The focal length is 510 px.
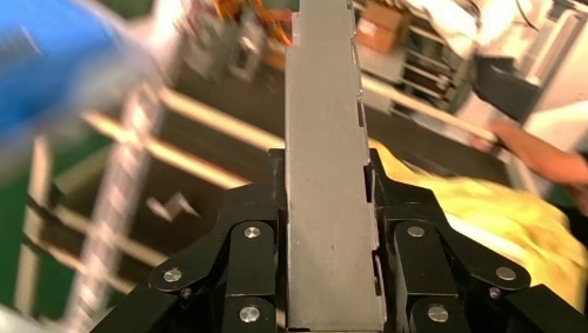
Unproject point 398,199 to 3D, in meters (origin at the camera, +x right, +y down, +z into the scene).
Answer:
(0.028, 0.009, 0.136)

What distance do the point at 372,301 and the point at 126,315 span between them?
0.058 metres

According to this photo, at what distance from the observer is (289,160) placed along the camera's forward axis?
5.84 inches

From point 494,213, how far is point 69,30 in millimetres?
964

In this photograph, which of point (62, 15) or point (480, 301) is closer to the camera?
point (480, 301)

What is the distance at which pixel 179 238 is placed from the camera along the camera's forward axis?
4.268ft

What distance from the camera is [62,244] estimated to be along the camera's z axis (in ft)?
3.701

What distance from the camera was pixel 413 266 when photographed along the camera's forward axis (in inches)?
4.24

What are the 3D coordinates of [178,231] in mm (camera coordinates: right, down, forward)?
(-298, 167, 1319)

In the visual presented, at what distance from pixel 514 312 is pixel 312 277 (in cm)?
4.8

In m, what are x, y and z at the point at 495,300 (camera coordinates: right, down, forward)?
(0.041, 0.027, 0.103)

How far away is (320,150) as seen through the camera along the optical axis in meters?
0.150

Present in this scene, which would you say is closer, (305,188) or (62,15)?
(305,188)

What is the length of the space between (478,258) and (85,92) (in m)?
0.323

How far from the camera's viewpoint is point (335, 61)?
170mm

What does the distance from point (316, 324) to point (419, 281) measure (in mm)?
30

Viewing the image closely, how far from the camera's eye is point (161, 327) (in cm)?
9.6

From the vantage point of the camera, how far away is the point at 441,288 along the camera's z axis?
101 millimetres

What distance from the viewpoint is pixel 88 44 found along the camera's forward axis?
37.2 centimetres

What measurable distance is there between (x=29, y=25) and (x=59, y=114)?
97 mm
